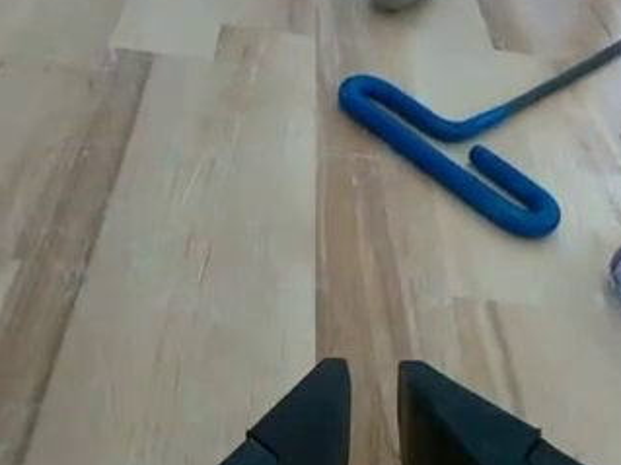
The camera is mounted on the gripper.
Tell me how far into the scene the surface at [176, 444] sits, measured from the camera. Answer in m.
0.154m from the camera.
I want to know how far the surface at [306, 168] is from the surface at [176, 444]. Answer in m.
That's roughly 0.117m.
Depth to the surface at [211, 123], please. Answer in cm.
Maybe 24.7cm.
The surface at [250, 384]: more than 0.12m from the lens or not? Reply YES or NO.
YES.
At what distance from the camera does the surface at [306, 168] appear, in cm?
Roughly 23.7cm.
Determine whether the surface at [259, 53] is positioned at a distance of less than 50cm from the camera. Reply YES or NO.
YES.
